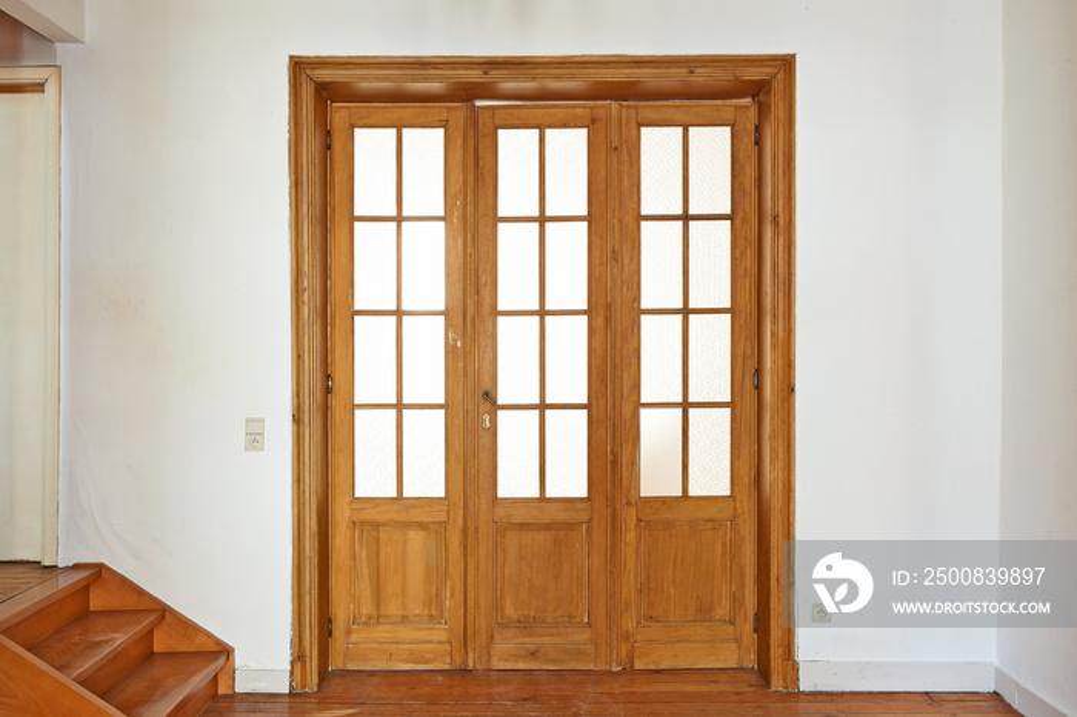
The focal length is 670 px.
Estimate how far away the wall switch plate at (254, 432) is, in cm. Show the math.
Endpoints: (254, 417), (254, 452)
True size ≈ 15.0 cm
Size in the image = 452 − 417 = 35 px
Depth = focal length × true size ÷ size in the image = 670 × 15.0 ÷ 35 = 287.1 cm
